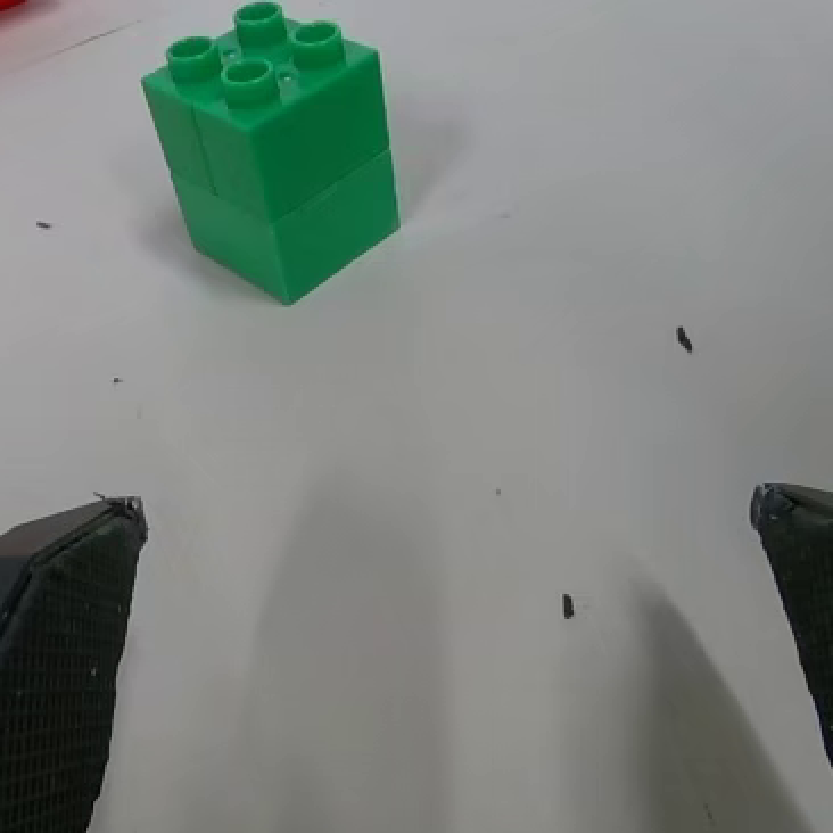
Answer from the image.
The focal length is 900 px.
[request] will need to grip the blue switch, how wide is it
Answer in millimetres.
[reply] This image doesn't seem to have a blue switch in it.
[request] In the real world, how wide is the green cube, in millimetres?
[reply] about 43 millimeters
